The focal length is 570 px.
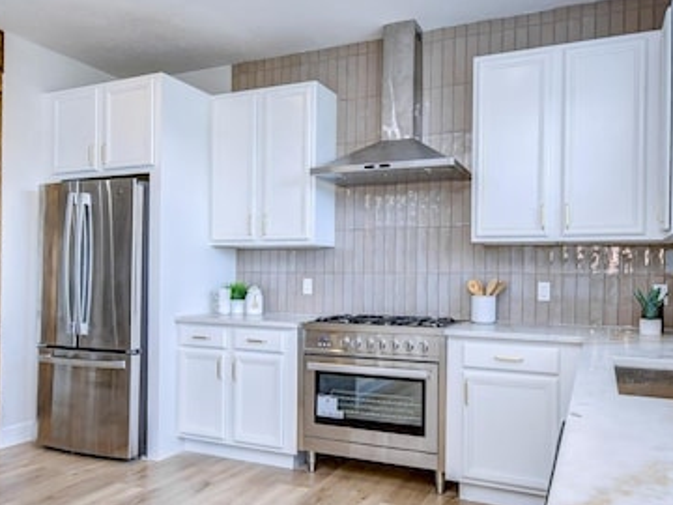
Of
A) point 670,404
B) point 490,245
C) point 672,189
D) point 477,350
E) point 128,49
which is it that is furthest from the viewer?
point 128,49

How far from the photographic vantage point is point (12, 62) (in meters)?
3.77

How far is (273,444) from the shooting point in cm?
325

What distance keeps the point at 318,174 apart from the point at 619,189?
1663 mm

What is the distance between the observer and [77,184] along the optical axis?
3.58 metres

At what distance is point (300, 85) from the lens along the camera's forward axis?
355cm

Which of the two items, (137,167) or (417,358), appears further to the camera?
(137,167)

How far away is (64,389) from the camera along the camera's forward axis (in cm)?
357

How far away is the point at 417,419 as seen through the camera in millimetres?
2923

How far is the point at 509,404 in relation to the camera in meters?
2.69

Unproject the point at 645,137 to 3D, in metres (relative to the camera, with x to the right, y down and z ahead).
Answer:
(1.48, -0.55, 2.65)

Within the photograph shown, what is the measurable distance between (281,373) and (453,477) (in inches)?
43.1

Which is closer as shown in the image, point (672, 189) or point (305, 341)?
point (672, 189)

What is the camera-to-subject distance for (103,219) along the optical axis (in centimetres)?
348

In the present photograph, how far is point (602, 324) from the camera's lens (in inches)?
118

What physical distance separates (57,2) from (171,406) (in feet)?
7.95

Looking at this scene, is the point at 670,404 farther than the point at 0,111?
No

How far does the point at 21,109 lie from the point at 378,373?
2.88 meters

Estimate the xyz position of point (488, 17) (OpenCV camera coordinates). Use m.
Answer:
(0.90, -1.37, 3.31)

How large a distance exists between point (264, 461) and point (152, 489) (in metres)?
0.65

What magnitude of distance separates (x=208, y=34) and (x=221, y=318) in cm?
180

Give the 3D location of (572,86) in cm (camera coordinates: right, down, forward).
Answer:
(119, -83, 281)

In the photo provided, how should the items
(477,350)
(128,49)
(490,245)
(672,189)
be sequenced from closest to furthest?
(672,189), (477,350), (490,245), (128,49)
